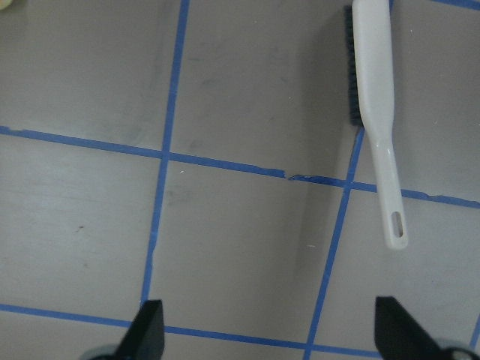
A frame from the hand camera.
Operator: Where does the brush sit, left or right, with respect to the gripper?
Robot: Right
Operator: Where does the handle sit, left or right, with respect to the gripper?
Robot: Right
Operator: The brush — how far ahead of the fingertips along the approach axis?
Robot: 23.0 cm
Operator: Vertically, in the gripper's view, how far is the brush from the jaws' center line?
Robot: Up 18.8 cm
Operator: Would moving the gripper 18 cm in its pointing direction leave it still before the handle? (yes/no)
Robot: Yes
